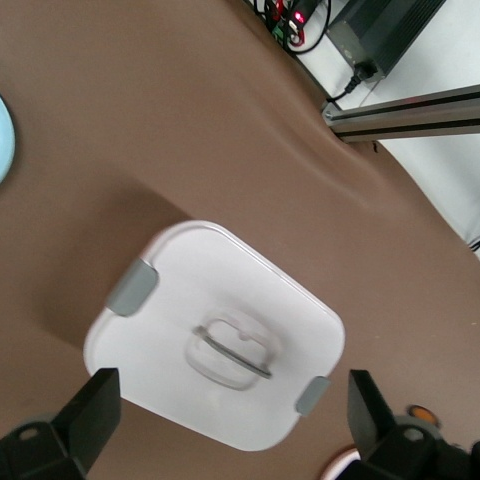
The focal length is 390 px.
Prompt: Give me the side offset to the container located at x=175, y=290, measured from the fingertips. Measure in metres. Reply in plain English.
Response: Taken left-right from the claw, the container located at x=175, y=290 is located 0.088 m left.

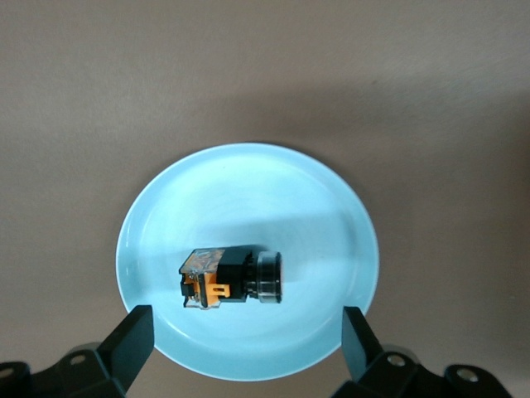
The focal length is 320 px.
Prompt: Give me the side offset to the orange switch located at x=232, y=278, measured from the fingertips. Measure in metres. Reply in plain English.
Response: Taken left-right from the claw, the orange switch located at x=232, y=278 is located 0.013 m left.

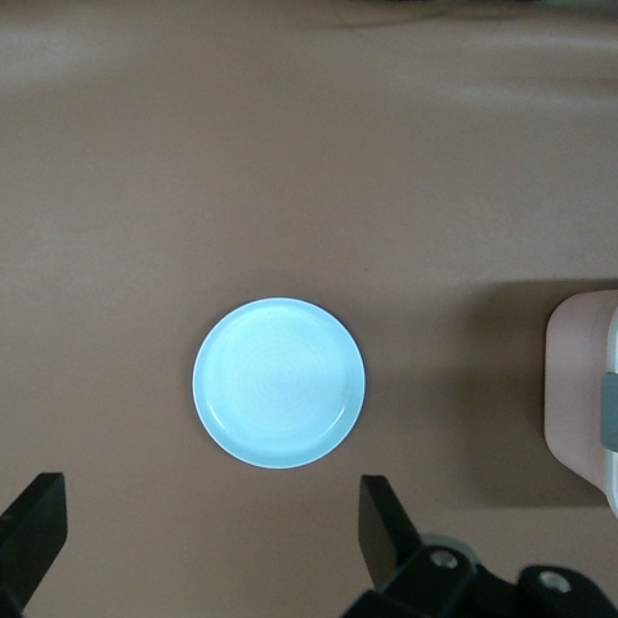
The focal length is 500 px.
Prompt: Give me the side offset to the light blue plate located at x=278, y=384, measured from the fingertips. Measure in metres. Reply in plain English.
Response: Taken left-right from the claw, the light blue plate located at x=278, y=384 is located 0.048 m right.

